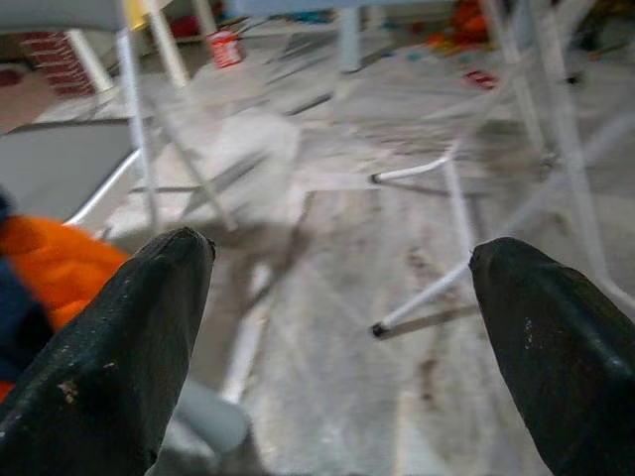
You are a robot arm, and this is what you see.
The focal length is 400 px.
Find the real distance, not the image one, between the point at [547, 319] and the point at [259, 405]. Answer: 0.786 m
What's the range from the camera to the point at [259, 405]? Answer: 0.774 m
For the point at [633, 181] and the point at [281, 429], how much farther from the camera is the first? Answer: 0.275 m
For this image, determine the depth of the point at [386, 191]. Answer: 1.120 m
